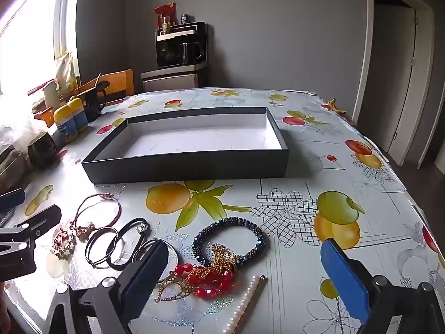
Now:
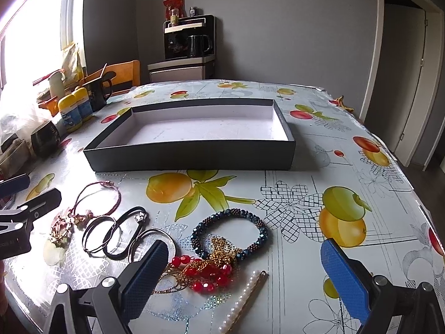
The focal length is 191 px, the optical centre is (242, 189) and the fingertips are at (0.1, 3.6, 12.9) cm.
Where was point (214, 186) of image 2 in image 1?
[211, 195]
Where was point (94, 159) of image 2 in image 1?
[92, 171]
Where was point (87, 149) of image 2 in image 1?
[85, 162]
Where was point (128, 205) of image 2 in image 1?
[129, 217]
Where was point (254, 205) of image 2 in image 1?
[251, 213]
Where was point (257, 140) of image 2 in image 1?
[252, 150]
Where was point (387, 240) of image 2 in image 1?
[381, 240]
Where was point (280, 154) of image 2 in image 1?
[274, 162]
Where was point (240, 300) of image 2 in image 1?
[242, 304]
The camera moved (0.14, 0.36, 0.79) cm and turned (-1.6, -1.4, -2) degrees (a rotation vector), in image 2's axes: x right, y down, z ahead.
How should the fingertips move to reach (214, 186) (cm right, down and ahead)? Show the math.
Match in image 1: (211, 195)
Lens distortion: small
Without the rotation = (211, 195) rotated by (1.6, 1.4, 2) degrees = (216, 189)
Parallax in y = 189 − 186 = 3 px, too small to triangulate
Depth ≈ 21.0 cm
Right of the camera = (x − centre x) × depth ÷ focal length = (214 − 242) × 21.0 ÷ 191 = -3.1 cm
Down from the camera = (y − centre y) × depth ÷ focal length = (186 − 189) × 21.0 ÷ 191 = -0.3 cm
Offset = (right, down, depth) − fingertips = (-3.1, -0.3, 21.0) − (0.1, 3.6, 12.9) = (-3.2, -3.9, 8.1) cm
If I closed now, would that point be between the fingertips? no
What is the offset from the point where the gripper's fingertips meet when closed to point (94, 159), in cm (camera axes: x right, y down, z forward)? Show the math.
Match in image 1: (92, 171)
Lens distortion: too large to triangulate
Depth ≈ 21.1 cm
Right of the camera ≈ -21.5 cm
Down from the camera ≈ -4.3 cm
Offset = (right, down, depth) − fingertips = (-21.5, -4.3, 21.1) − (0.1, 3.6, 12.9) = (-21.6, -7.9, 8.2) cm
If I closed now, would that point be between the fingertips? no
